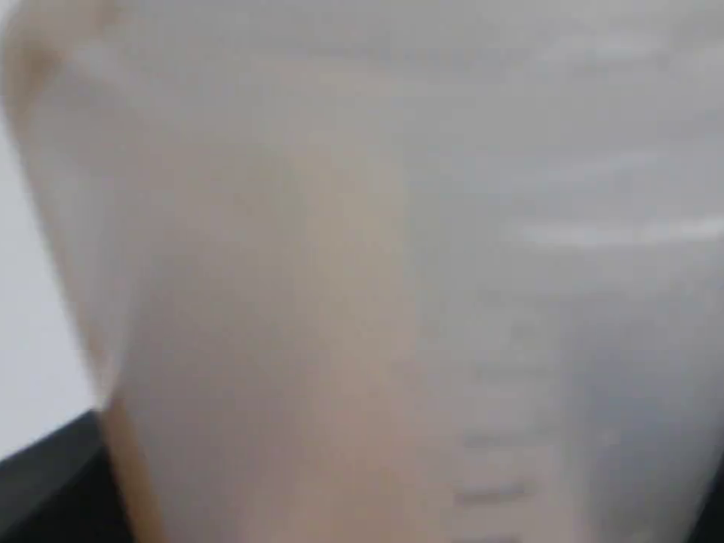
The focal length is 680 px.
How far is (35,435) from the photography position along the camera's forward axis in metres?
0.343

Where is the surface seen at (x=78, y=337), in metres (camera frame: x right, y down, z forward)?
(-0.142, 0.033, 0.357)

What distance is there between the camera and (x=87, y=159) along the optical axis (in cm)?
31.7

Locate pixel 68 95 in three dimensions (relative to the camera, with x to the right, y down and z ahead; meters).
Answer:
(-0.135, -0.081, 0.321)

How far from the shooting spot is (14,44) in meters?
0.301

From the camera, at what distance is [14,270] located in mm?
317

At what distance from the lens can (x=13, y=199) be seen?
0.312 metres

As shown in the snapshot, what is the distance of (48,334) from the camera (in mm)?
341

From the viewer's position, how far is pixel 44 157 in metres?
0.319

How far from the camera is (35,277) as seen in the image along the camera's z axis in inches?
12.97

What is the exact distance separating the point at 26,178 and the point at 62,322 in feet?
0.244

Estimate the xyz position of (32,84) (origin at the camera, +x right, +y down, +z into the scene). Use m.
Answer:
(-0.147, -0.084, 0.313)

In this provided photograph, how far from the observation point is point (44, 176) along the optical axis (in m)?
0.320
